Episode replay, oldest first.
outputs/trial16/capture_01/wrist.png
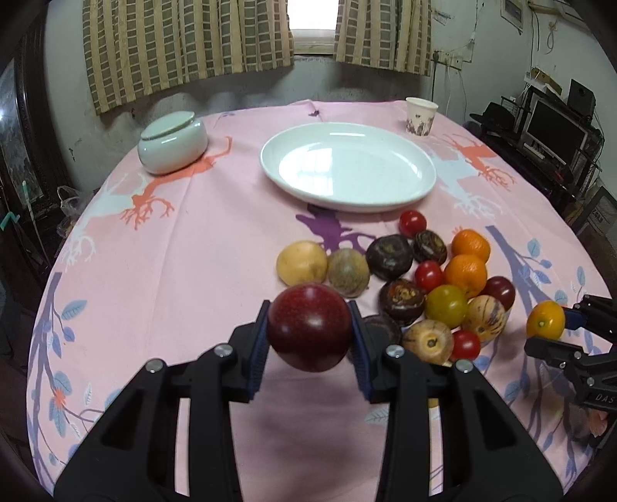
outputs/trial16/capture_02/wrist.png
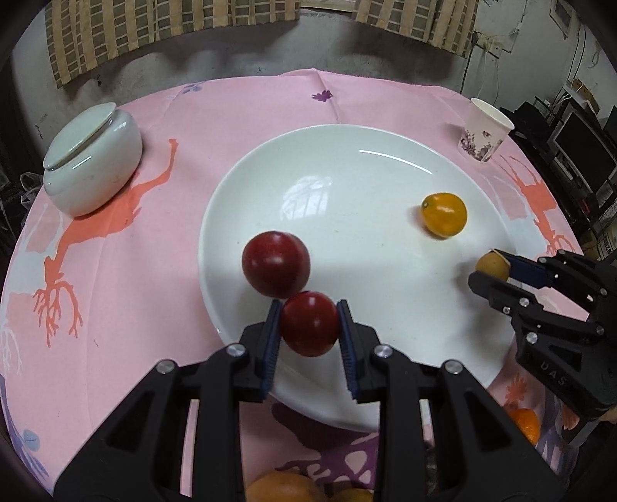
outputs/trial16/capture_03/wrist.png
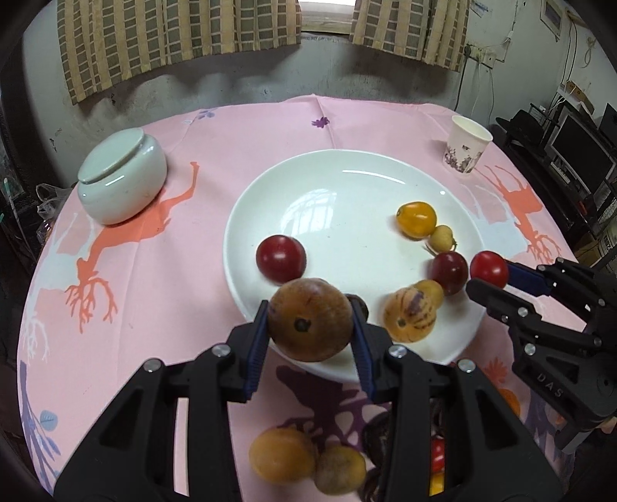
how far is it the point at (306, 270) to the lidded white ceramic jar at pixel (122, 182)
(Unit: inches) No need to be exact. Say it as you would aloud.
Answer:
nine inches
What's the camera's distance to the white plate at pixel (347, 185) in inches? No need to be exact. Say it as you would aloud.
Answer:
eleven inches
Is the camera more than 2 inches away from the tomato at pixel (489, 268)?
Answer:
yes
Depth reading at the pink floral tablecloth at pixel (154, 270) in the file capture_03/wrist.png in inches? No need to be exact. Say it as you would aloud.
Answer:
eight inches
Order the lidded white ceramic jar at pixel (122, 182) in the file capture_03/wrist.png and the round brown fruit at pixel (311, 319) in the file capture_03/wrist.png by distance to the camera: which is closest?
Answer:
the round brown fruit
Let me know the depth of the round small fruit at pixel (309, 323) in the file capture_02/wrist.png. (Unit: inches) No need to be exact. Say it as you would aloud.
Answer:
four inches
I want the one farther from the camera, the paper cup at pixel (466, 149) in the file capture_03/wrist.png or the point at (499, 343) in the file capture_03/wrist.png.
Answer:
the paper cup at pixel (466, 149) in the file capture_03/wrist.png
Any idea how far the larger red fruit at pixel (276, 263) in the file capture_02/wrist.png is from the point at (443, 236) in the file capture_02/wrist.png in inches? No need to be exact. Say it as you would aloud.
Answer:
six inches
